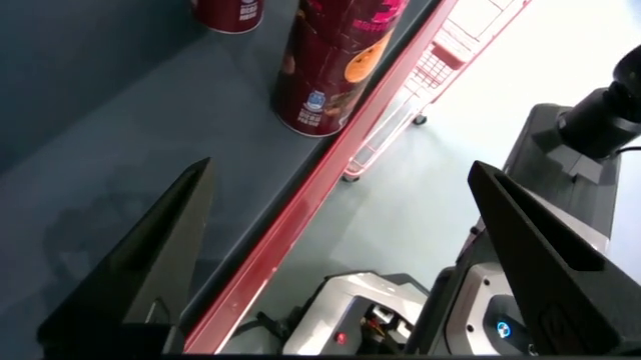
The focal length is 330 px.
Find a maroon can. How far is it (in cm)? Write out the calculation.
Position in the image: (232, 16)
Edges: (194, 17), (261, 17)
Size in the image = 261 − 194 = 67 px
Physical size ≈ 5.6 cm
Depth = focal length × physical size / size in the image = 330 × 5.6 / 67 = 27.6 cm
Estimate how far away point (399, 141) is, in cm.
152.4
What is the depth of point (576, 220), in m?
0.435
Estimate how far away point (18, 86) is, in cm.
21.6
